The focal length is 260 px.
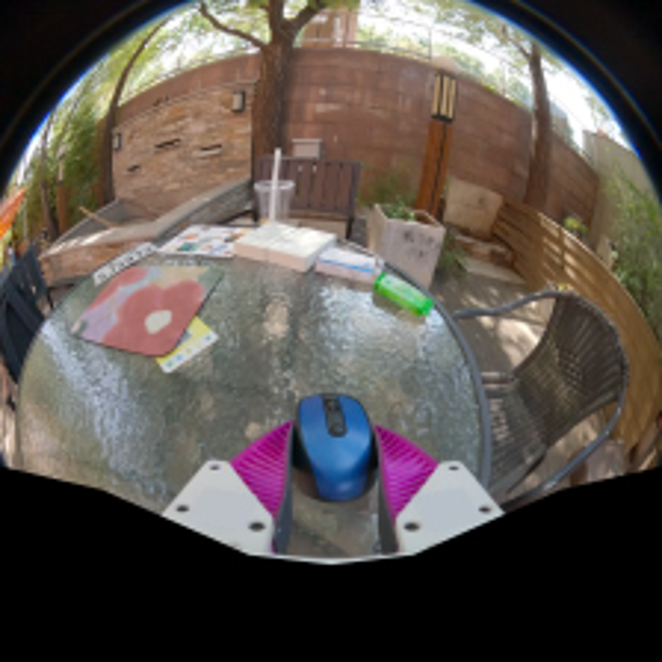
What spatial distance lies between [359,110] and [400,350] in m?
3.276

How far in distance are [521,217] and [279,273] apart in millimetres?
3222

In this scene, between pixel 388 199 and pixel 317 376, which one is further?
pixel 388 199

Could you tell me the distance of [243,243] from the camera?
0.428 m

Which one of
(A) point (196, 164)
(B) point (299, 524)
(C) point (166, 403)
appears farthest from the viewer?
(A) point (196, 164)

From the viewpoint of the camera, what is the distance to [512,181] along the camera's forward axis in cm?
248.9

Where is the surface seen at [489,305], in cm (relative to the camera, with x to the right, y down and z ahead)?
(127.6, -19.7, 180.9)

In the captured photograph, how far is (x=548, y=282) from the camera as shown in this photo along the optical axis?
6.215 feet

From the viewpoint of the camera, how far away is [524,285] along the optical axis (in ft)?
7.379

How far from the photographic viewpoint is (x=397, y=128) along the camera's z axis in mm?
2335

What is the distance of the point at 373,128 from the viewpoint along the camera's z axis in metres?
2.368

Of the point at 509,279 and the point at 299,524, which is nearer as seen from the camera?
the point at 299,524

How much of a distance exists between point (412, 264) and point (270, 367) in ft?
5.201

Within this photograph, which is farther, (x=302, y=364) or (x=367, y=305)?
(x=367, y=305)

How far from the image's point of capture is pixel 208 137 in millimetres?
2215

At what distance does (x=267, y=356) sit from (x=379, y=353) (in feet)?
0.416

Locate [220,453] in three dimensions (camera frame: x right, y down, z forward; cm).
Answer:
(-9.5, 10.5, 18.8)

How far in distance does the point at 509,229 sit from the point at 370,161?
6.390 ft

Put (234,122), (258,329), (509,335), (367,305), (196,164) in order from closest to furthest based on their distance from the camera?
(258,329) < (367,305) < (509,335) < (234,122) < (196,164)

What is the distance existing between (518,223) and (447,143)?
1584 mm

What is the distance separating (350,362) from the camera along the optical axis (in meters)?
0.281

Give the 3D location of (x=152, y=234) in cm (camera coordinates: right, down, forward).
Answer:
(-116.5, -61.9, 129.0)

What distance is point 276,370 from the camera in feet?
0.864
